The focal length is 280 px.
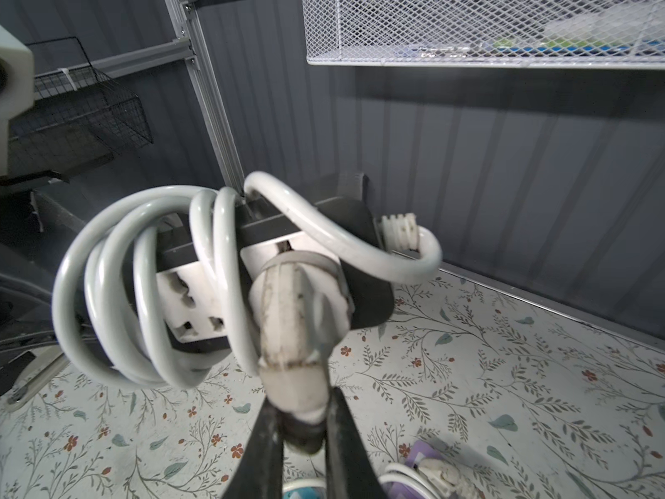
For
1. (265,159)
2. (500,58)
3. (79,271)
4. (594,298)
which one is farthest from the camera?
(265,159)

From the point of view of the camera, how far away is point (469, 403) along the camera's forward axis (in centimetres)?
39.8

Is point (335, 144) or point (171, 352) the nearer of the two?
point (171, 352)

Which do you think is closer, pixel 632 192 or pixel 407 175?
pixel 632 192

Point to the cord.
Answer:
[66, 294]

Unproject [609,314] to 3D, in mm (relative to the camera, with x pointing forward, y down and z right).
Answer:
(485, 95, 434)

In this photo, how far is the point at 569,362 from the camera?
1.410ft

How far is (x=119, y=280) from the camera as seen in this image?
9.2 cm

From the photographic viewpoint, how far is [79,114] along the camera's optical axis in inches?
19.44

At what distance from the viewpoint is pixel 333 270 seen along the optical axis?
86 mm

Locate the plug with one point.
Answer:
[296, 327]

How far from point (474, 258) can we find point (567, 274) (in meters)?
0.13

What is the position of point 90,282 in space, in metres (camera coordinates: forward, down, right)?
(0.093, 0.011, -0.087)

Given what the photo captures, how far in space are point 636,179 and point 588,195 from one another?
0.147 ft

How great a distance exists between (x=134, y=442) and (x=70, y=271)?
415mm

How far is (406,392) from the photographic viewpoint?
411 millimetres

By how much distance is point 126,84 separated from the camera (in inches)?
21.91

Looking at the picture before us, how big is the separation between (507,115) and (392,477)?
1.457 feet

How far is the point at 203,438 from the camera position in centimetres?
38.0
